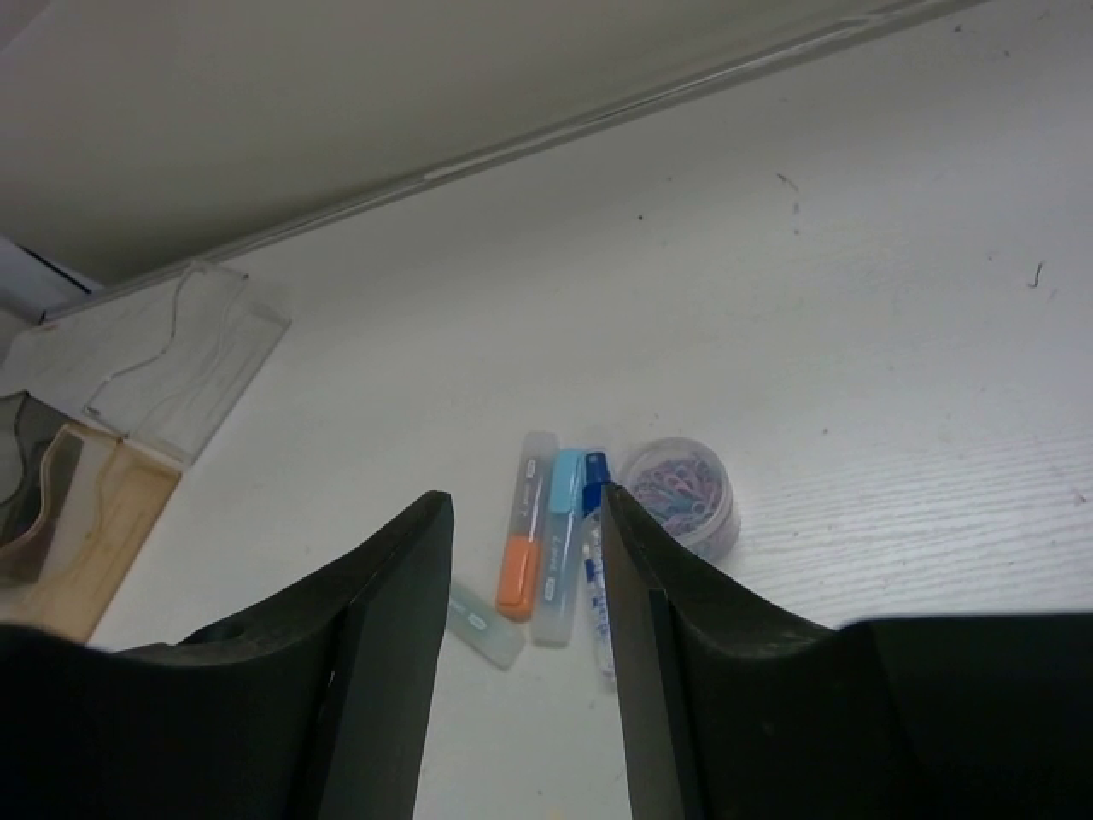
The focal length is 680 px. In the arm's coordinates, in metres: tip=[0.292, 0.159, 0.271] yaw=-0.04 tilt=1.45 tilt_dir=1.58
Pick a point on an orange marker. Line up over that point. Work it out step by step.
Orange marker: at (540, 445)
Going straight down, the gripper lands at: (714, 693)
Offset right in the picture ≈ -0.090 m
Offset up in the picture ≈ 0.158 m
Picture right, in the arm's axes = (cos(yaw), sin(yaw)) = (cos(-0.04), sin(-0.04)) = (0.999, -0.040)
Picture up, in the arm's axes = (-sin(yaw), cos(yaw)) = (0.040, 0.999)
Move = offset right × picture right + offset up × picture up = -0.090 × (0.999, -0.040) + 0.158 × (0.040, 0.999) = (-0.084, 0.161) m
Goal = tip + move = (0.292, 0.159) + (-0.084, 0.161) = (0.208, 0.320) m
Length of the move = √((-0.084)² + 0.161²) = 0.182 m
Already lined up (within 0.02 m)? 0.182 ≥ 0.02, so no
